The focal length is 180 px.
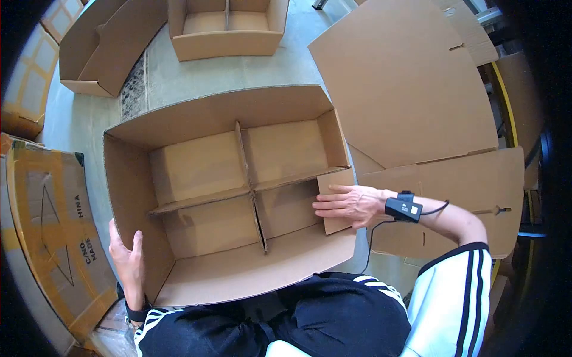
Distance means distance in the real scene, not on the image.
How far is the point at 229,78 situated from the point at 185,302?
1.836 ft

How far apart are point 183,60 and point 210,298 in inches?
24.55

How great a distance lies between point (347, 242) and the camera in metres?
0.362

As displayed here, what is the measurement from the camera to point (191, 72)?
17.52 inches

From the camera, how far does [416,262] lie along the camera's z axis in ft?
2.181

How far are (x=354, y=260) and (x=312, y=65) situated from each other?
71.1cm

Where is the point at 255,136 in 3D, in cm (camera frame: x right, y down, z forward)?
(-4.8, -9.9, 46.8)

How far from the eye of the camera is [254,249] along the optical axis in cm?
41.7

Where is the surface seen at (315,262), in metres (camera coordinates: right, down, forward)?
(0.082, 0.169, 0.319)

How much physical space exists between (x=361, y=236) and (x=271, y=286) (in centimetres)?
44.5

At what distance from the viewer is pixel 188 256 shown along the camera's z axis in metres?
0.412

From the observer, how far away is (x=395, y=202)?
264mm

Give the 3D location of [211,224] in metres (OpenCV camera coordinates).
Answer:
(-0.157, 0.128, 0.436)

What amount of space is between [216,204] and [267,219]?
0.448 ft

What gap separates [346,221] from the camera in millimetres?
392

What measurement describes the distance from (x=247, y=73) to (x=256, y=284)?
0.544 m

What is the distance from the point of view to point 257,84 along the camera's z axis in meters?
0.497

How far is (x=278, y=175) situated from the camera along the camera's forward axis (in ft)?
1.531
